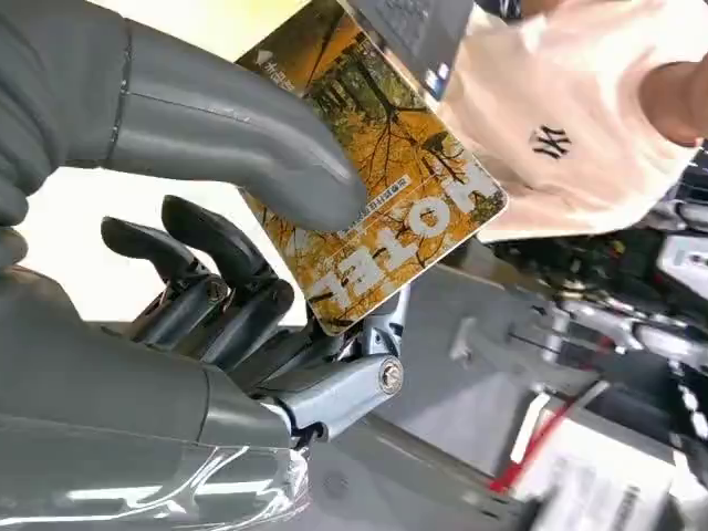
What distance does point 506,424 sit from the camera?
12.992 feet

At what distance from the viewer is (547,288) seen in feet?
7.13

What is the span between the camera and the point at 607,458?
4030 mm

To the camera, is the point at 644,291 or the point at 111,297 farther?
the point at 644,291

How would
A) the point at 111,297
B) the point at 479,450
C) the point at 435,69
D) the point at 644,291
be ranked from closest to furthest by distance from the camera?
1. the point at 111,297
2. the point at 435,69
3. the point at 644,291
4. the point at 479,450

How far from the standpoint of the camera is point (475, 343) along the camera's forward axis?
4.05 metres

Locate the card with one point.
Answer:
(392, 176)

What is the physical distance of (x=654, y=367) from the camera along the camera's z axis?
4247 millimetres

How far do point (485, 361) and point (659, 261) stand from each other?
92.96 inches

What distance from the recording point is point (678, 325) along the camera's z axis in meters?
1.74

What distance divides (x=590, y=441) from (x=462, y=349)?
138.4cm

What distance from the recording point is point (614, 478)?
13.067 ft

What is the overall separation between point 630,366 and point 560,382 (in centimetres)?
77.3

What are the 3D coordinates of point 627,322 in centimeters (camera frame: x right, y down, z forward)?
(104.0, 21.6, 179.6)

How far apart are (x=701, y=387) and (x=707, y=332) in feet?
10.56

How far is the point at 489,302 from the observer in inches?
161.55

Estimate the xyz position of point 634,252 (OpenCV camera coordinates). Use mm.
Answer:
(1144, -52, 1931)

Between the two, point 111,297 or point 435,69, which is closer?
point 111,297
